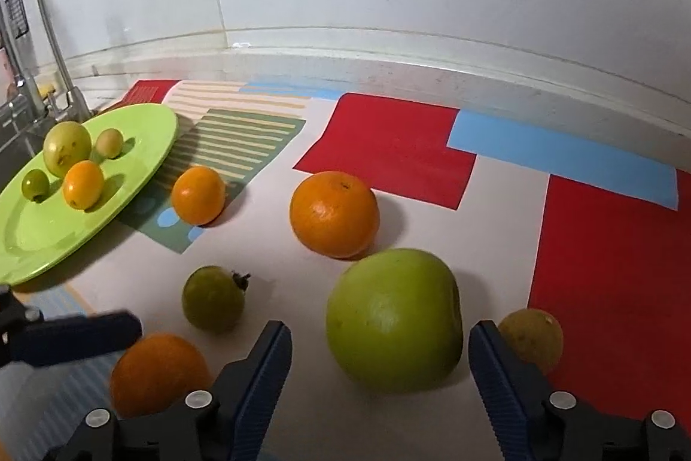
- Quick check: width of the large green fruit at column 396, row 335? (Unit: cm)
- 4.3 centimeters, roughly.
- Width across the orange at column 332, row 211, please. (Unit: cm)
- I'd say 4.2 centimeters.
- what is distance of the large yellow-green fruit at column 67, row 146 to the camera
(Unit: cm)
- The depth is 21.5 centimeters.
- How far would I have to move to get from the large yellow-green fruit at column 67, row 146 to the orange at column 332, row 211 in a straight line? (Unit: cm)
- Somewhere around 24.9 centimeters.
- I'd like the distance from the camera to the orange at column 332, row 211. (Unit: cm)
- Maybe 15.6 centimeters.
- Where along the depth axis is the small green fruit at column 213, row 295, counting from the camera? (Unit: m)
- 0.136 meters from the camera.
